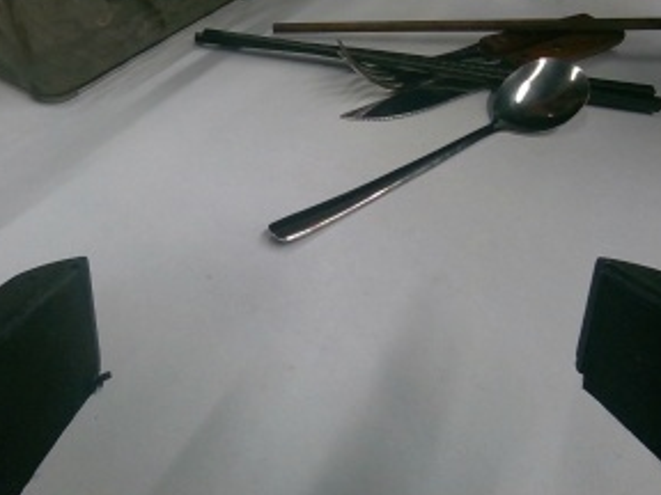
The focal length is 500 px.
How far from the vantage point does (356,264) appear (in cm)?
17.5

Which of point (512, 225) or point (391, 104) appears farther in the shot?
point (391, 104)

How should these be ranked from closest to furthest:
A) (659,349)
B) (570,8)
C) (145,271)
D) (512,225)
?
(659,349)
(145,271)
(512,225)
(570,8)

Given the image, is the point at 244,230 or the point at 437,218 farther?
the point at 437,218

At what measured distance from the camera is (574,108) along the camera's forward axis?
24.4 centimetres

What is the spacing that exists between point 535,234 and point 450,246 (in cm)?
3.8

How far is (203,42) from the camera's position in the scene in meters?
0.24

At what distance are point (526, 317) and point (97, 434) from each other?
0.14m

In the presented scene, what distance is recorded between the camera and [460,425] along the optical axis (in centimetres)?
14.6

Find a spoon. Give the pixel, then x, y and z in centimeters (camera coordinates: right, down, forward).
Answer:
[446,147], at (5.1, -4.4, 22.4)

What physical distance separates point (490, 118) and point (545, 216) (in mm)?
63

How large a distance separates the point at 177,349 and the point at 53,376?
7.1 centimetres

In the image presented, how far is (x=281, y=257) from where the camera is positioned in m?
0.17

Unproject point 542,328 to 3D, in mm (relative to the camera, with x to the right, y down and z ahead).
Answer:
(71, 27, 173)

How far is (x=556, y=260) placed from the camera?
195 millimetres

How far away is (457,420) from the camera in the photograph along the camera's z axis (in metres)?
0.15

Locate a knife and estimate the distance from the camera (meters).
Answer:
[535, 44], 0.285 meters

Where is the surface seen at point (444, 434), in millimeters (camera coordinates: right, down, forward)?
(31, 52, 143)

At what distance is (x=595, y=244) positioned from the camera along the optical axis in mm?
204
